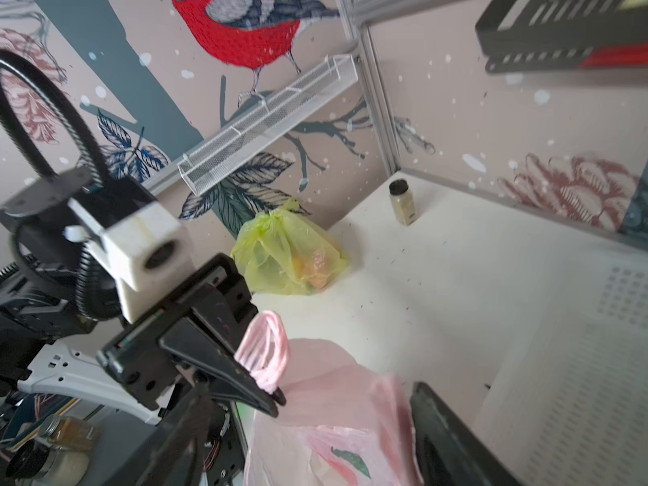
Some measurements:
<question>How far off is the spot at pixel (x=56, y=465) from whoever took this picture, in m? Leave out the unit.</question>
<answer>0.557</answer>
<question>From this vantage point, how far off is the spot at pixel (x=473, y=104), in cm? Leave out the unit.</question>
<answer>60.8</answer>
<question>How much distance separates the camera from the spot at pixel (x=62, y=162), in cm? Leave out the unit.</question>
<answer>50.5</answer>
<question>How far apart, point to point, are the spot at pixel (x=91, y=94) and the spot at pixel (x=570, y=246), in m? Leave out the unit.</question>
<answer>0.923</answer>
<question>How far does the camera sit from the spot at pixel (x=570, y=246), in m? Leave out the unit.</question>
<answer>0.516</answer>
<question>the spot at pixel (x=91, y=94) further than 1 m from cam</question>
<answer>No.</answer>
